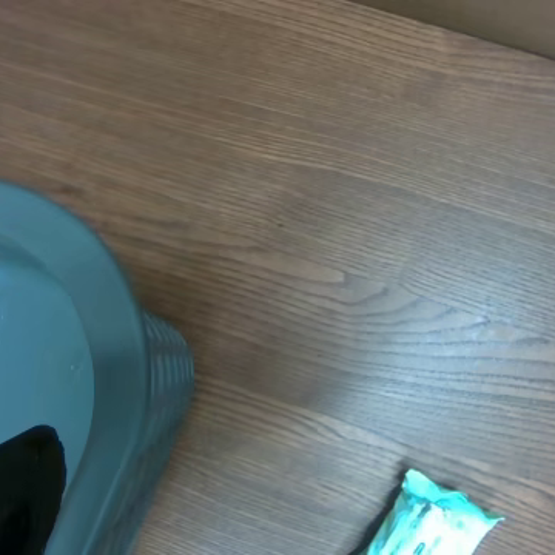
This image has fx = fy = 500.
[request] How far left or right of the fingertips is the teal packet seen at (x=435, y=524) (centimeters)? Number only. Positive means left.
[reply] -8.9
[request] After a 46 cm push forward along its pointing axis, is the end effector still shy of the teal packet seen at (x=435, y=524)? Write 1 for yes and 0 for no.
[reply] 0
